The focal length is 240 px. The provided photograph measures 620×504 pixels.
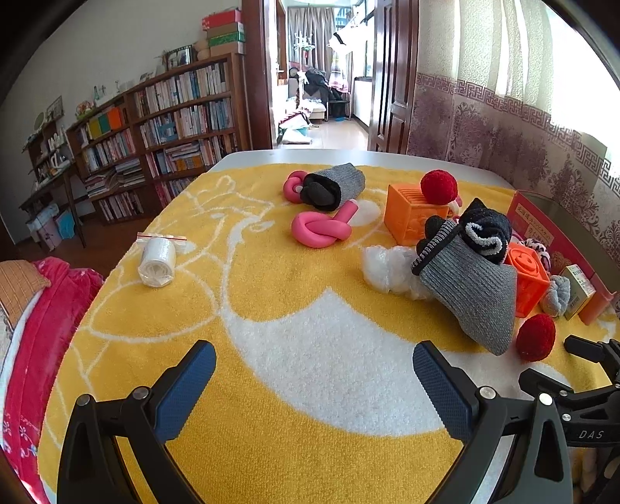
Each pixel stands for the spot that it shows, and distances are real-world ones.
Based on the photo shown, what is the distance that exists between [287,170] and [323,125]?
154.39 inches

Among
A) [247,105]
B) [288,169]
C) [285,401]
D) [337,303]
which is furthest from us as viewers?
[247,105]

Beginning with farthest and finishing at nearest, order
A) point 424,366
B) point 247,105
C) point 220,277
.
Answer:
point 247,105 > point 220,277 > point 424,366

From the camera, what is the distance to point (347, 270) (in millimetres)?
224

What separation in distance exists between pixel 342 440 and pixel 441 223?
0.164 m

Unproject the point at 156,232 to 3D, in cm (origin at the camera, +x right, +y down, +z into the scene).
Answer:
(-22.1, -5.8, 27.9)

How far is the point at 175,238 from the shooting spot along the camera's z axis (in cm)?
23.4

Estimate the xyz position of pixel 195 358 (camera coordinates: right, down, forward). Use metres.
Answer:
(-0.051, 0.037, 0.090)

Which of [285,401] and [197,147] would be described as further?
[197,147]

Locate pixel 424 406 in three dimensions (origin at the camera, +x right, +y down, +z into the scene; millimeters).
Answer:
(74, 89, 129)

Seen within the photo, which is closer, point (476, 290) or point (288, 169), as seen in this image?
point (476, 290)

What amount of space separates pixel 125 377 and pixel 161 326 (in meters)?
0.058

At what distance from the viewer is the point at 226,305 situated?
0.637 feet

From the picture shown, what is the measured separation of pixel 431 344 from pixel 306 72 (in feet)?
15.676

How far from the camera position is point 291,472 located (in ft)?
0.337

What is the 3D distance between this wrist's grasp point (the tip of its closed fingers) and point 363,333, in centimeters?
5.9

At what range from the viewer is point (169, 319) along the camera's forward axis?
18.1 centimetres

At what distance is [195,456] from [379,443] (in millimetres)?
116

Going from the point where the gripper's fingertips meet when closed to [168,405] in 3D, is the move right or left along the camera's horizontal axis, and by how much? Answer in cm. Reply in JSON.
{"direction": "left", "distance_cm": 5.0}

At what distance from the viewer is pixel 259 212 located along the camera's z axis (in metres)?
0.301

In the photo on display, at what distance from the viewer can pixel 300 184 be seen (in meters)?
0.323

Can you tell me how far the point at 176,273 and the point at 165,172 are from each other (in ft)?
5.569

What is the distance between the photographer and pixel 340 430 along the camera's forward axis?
0.123 m

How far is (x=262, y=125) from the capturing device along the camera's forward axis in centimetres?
138.7

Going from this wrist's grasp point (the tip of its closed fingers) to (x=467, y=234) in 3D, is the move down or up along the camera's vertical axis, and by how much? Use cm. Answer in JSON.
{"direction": "up", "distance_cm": 6.3}

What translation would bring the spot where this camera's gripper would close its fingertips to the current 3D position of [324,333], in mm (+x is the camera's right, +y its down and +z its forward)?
(9, 11, 45)
